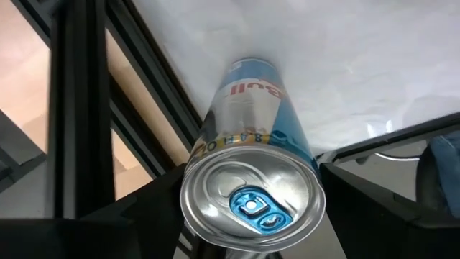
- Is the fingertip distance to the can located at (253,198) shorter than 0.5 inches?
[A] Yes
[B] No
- B
